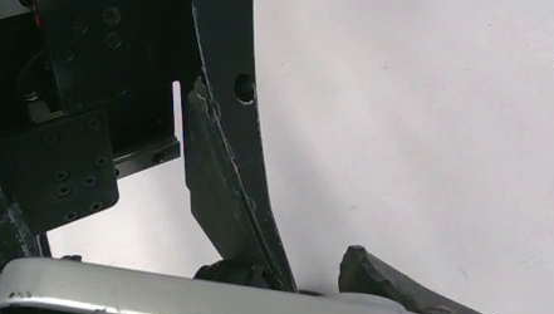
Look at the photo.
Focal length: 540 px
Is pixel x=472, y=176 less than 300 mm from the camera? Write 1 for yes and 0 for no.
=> 0
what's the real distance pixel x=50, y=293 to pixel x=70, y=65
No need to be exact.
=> Around 96 mm.
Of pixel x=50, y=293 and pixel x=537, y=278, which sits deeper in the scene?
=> Pixel x=537, y=278.
